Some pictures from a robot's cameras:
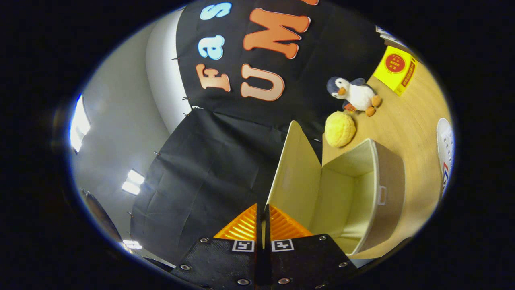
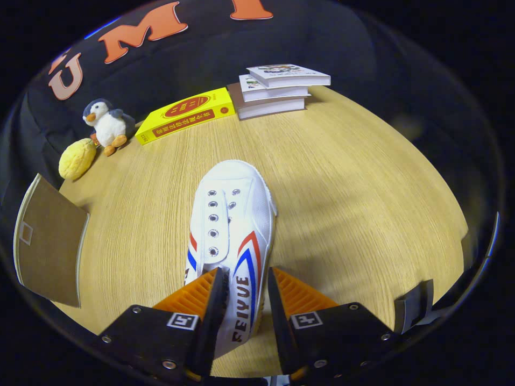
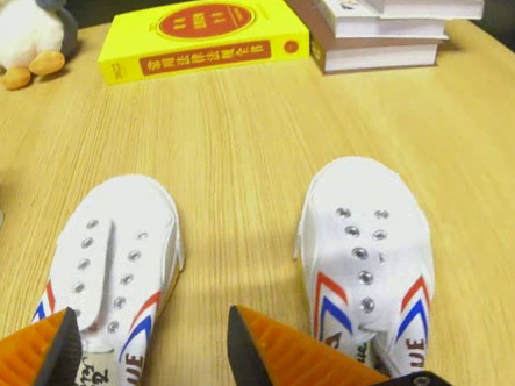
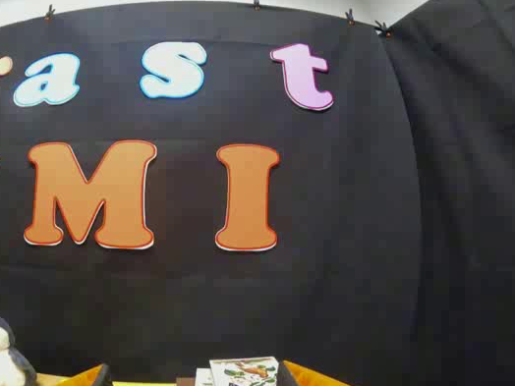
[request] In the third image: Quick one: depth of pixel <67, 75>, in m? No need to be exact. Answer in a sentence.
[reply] The depth of pixel <67, 75> is 0.47 m.
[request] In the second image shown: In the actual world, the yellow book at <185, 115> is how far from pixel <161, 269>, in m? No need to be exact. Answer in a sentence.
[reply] From the yellow book at <185, 115> to pixel <161, 269> it is 0.38 m.
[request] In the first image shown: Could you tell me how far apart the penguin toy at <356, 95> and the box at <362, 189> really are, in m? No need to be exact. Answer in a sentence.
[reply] Taking depth into account, the penguin toy at <356, 95> and the box at <362, 189> are 0.39 m apart.
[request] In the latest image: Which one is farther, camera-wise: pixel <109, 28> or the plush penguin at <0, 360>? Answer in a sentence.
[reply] Comparing how far pixel <109, 28> and the plush penguin at <0, 360> are from the camera, the farther is pixel <109, 28>.
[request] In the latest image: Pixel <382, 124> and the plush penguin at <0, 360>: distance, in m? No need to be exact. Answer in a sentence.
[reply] Pixel <382, 124> and the plush penguin at <0, 360> sit about 1.22 m from each other.
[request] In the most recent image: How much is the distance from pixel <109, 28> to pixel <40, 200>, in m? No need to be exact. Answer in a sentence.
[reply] The straight-line distance between pixel <109, 28> and pixel <40, 200> is 0.67 m.
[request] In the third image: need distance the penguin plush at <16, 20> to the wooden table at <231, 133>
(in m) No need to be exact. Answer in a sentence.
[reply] The vector from the penguin plush at <16, 20> to the wooden table at <231, 133> has a length of 0.37 m.
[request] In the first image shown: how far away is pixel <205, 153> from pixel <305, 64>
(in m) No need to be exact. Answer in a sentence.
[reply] Measured in 3D, the distance from pixel <305, 64> to pixel <205, 153> is 1.00 m.
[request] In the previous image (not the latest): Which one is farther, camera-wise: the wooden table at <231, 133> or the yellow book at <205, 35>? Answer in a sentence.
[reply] Of the wooden table at <231, 133> and the yellow book at <205, 35>, the one with the larger depth is the yellow book.
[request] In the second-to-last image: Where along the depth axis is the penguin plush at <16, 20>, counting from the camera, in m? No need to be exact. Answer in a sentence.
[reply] Judging by eye, the penguin plush at <16, 20> is 0.40 m from the camera.
